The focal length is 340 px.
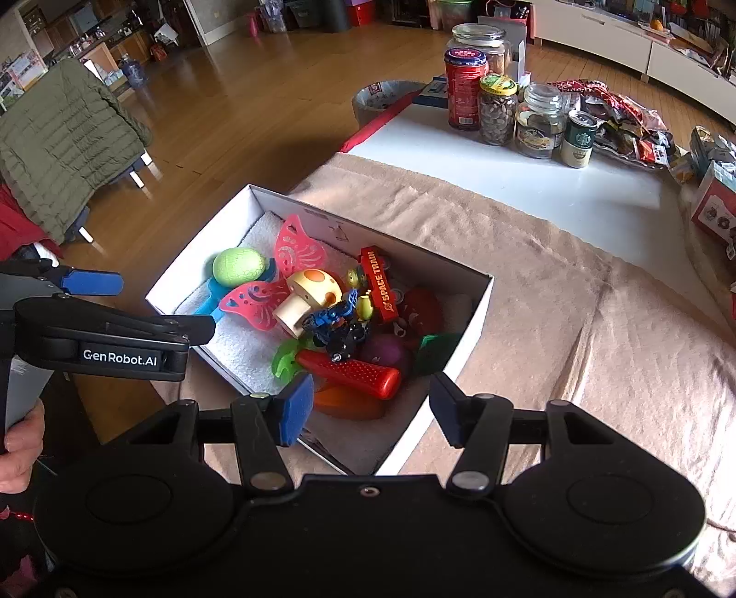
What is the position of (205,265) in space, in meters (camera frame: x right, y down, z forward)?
(-0.196, -0.049, 0.368)

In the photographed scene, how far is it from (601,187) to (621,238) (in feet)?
0.351

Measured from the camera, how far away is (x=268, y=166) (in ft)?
3.492

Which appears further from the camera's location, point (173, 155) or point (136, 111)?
point (136, 111)

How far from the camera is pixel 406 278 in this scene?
0.330m

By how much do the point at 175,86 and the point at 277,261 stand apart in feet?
9.530

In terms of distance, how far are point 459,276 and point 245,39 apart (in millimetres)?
3644

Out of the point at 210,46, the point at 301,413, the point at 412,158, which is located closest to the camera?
the point at 301,413

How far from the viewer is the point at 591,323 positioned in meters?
0.324

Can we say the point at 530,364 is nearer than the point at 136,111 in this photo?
Yes

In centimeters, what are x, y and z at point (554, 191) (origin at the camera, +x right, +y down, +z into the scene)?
(26.5, -17.1, 43.5)

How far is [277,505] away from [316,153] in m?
1.151

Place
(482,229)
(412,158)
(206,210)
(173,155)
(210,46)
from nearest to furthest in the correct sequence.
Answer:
(482,229) < (412,158) < (206,210) < (173,155) < (210,46)

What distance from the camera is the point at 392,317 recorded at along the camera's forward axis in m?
0.293

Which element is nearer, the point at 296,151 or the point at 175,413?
the point at 175,413

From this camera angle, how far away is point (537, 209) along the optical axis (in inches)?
16.61

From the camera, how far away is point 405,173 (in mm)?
491

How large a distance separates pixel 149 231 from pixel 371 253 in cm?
110.2

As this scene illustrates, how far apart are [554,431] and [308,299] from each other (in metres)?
0.251

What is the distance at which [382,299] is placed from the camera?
0.299 meters

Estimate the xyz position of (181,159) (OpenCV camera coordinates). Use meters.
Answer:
(-0.850, -0.654, 1.251)

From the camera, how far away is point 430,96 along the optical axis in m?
0.594

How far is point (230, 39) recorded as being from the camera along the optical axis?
2.667 metres
